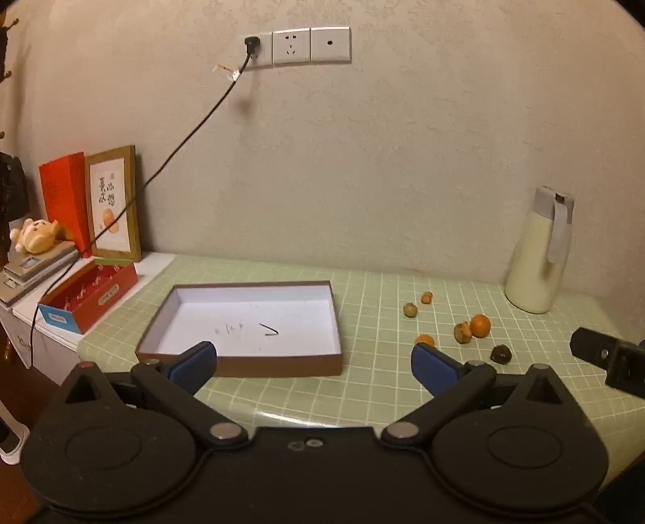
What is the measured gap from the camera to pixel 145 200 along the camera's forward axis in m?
0.776

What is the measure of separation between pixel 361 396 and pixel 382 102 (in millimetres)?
561

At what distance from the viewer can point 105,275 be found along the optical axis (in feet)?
2.243

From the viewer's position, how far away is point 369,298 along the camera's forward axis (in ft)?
2.014

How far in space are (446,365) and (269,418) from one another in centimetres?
32.3

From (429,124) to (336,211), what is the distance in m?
0.293

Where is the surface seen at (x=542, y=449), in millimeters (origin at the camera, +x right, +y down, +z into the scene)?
(49, 39, 43)

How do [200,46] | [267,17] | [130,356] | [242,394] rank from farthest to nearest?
[200,46] > [267,17] > [130,356] > [242,394]

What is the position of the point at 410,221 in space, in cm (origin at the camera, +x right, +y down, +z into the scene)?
(21.5, -11.9, 65.8)

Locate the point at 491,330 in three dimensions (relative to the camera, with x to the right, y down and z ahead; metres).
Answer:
(0.340, 0.111, 0.507)

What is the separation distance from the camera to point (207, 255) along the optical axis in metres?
0.815

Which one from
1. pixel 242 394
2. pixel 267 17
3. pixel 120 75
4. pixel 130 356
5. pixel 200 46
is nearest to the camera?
pixel 242 394

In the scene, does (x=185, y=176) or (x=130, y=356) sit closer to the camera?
(x=130, y=356)

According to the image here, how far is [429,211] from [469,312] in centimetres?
24.2

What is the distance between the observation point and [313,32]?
0.494 metres

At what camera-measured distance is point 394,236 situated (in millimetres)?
683

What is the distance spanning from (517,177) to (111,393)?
74.9cm

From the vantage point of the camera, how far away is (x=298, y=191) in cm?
68.2

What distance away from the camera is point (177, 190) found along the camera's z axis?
739 mm

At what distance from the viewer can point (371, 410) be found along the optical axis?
0.372m

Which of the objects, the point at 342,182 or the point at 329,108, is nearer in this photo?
the point at 329,108

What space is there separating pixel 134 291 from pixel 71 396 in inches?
26.86
